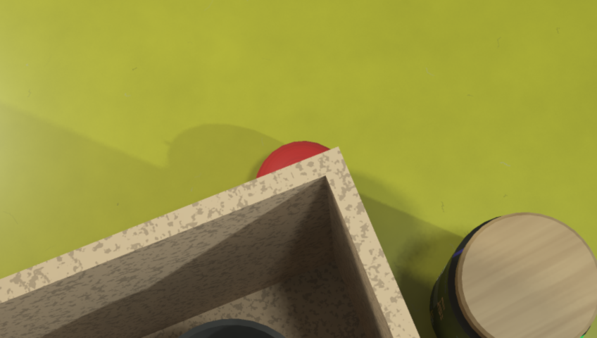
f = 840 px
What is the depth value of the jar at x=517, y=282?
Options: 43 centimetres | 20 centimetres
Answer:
43 centimetres
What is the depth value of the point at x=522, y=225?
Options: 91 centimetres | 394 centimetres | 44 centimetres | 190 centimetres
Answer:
44 centimetres
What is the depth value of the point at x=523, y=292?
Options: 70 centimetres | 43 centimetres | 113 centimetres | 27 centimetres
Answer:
43 centimetres
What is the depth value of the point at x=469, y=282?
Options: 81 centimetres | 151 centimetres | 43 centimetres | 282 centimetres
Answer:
43 centimetres
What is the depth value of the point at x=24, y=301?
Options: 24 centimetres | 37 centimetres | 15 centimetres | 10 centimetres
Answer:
37 centimetres
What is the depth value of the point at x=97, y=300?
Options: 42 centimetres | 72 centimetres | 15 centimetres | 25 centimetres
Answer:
42 centimetres
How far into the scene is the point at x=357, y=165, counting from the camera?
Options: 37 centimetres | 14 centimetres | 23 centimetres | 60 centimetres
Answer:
60 centimetres
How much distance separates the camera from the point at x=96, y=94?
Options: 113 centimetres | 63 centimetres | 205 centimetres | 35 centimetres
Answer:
63 centimetres
